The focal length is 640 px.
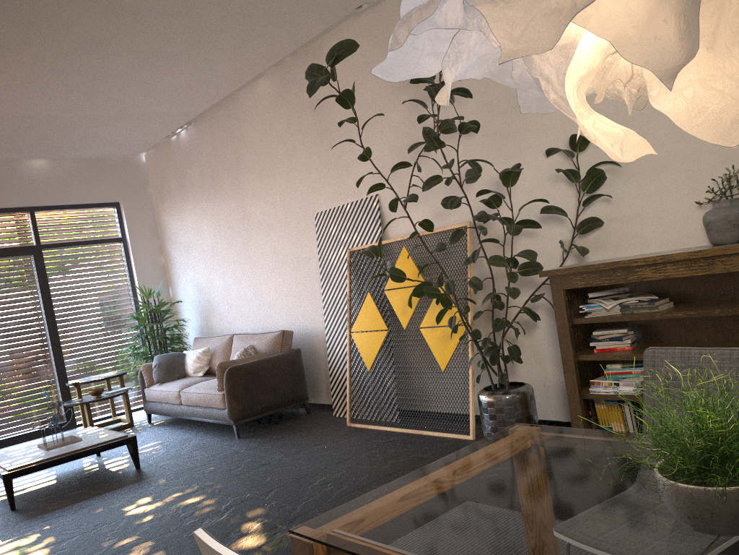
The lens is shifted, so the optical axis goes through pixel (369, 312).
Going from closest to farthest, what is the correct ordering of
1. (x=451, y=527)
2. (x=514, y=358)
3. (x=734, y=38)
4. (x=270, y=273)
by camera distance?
(x=734, y=38) < (x=451, y=527) < (x=514, y=358) < (x=270, y=273)

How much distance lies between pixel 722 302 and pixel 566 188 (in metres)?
1.24

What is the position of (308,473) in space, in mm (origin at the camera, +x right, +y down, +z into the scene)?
(-437, 1151, 4575)

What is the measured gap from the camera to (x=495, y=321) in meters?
4.20

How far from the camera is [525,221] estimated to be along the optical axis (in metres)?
4.13

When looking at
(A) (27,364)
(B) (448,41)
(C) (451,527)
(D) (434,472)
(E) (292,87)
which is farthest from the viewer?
(A) (27,364)

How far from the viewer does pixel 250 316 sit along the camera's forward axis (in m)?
7.66

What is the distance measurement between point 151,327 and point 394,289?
4047 mm

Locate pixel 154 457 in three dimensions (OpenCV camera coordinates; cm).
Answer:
(-200, 134, 593)

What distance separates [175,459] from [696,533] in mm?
5105

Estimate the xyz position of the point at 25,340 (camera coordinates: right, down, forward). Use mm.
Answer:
(-4373, 347, 8126)

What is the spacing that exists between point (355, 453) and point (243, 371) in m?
1.73

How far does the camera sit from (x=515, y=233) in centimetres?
403

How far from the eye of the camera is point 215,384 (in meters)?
6.57

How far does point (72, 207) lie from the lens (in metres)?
8.53

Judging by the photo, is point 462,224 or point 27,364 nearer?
point 462,224

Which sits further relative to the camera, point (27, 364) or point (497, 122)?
point (27, 364)

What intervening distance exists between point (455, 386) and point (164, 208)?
572 cm

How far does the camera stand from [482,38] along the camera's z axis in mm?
1410

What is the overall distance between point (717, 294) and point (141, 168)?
778 cm

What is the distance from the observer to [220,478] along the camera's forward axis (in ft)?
15.9

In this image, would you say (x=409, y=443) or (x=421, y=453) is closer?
(x=421, y=453)

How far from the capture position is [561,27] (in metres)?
1.01
